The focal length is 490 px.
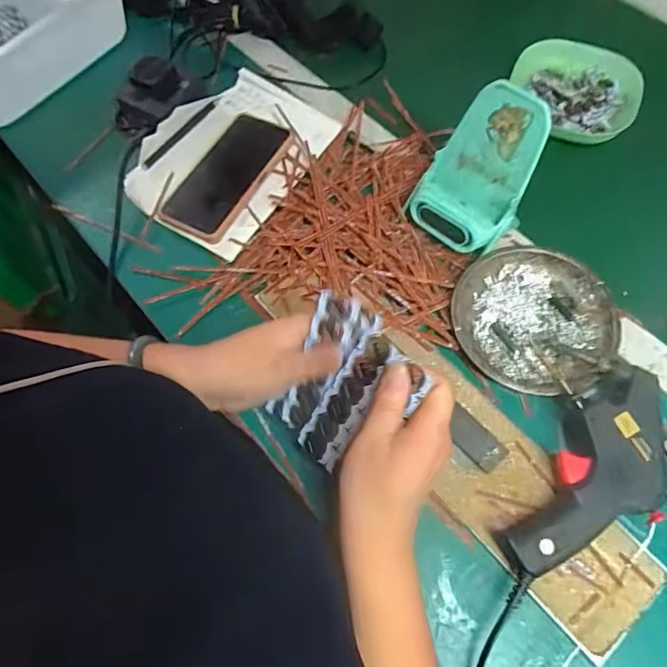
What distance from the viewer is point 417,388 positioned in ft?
1.08

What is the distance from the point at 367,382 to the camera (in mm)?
349

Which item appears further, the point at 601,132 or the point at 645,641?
the point at 601,132

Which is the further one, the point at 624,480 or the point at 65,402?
the point at 624,480

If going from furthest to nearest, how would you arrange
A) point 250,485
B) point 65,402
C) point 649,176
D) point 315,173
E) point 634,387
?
point 649,176
point 315,173
point 634,387
point 250,485
point 65,402

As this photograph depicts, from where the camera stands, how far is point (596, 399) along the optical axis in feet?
1.31

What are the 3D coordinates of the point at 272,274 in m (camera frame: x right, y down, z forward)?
(-0.060, -0.059, 0.490)

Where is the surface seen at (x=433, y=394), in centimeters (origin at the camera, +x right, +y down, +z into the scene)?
(6.6, 4.0, 32.6)

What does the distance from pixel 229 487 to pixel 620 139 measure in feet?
2.50

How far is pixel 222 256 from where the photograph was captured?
51.4 cm

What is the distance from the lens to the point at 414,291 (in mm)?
471

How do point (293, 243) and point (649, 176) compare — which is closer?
point (293, 243)

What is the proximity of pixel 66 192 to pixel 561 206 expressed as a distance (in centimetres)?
74.7

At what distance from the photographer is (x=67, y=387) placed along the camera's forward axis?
27.8 cm

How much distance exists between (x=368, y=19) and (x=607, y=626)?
2.238ft

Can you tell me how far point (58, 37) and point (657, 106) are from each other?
2.605 feet

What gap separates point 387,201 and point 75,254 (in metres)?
0.84

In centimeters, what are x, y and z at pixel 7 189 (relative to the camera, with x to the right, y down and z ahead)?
(-62.4, -27.6, 94.5)

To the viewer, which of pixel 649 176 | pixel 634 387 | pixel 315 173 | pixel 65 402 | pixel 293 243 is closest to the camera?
pixel 65 402

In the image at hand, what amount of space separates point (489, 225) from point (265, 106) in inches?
12.22

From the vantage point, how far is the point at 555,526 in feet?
1.18

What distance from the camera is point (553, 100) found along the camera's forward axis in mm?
599

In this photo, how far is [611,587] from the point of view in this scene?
14.44 inches
